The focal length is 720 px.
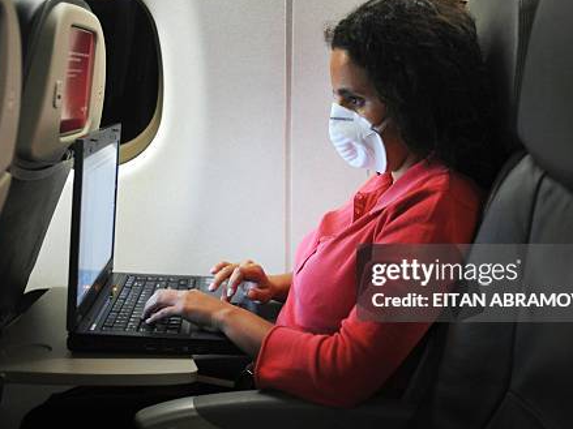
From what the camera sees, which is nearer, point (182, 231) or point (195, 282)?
point (195, 282)

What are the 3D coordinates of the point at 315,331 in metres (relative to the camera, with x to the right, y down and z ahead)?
(0.06, 0.24, 1.49)

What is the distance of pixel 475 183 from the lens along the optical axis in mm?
1408

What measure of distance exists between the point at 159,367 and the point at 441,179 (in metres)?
0.64

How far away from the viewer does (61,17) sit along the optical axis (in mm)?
1192

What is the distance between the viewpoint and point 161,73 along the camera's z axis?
236 centimetres

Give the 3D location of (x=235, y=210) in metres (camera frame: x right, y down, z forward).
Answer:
(-0.17, -0.01, 2.40)

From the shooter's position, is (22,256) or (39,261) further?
(39,261)

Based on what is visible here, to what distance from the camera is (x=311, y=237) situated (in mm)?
1770

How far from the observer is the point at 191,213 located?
240 centimetres

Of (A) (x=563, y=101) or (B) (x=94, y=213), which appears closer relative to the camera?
(A) (x=563, y=101)

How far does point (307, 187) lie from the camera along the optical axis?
240cm

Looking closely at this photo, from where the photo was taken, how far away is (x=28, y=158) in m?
1.21

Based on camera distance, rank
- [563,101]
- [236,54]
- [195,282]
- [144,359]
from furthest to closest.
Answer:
[236,54] > [195,282] > [144,359] > [563,101]

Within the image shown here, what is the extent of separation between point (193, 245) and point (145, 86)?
1.83 feet

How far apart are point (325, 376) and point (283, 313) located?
1.14ft

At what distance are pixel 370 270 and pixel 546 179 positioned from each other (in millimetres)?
359

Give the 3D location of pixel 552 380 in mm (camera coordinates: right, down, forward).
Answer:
(403, 251, 1106)

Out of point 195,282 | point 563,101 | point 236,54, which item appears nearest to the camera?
point 563,101

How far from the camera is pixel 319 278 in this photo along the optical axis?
1487 mm

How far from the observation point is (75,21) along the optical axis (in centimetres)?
127

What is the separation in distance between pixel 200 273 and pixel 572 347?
1.57 m

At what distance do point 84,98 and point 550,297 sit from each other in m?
1.02
